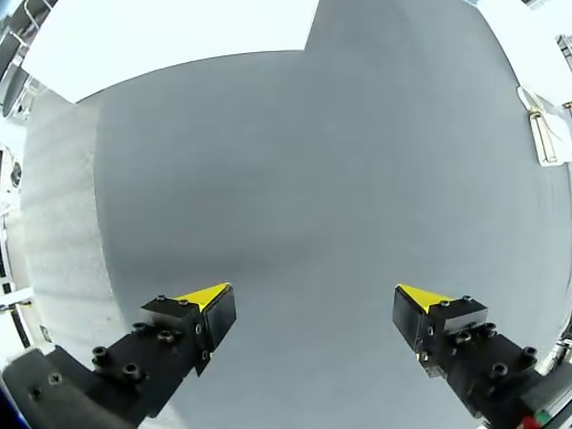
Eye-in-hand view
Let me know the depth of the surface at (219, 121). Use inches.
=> 9.9 inches
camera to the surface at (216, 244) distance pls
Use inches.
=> 9.9 inches
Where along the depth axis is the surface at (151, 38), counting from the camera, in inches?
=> 6.8 inches
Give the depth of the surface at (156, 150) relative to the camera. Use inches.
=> 9.7 inches
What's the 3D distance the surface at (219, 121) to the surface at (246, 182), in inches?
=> 3.2 inches
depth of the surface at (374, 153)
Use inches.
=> 10.4 inches
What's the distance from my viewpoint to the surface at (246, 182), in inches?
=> 10.0 inches
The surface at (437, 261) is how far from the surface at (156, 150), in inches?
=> 15.5 inches
